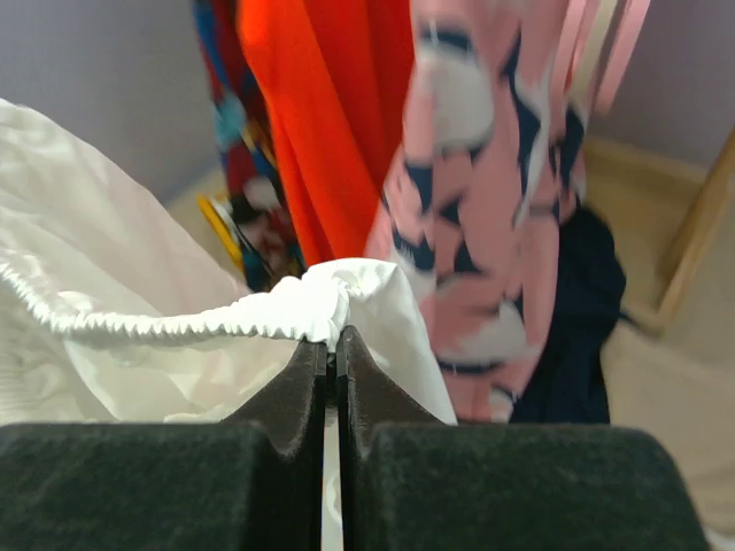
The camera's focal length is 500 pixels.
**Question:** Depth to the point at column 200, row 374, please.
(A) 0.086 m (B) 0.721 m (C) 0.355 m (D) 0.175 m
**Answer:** D

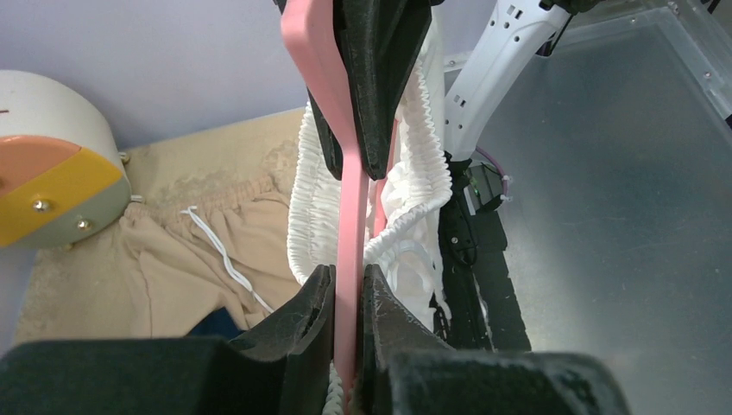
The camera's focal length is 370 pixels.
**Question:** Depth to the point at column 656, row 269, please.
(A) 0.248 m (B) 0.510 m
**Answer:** B

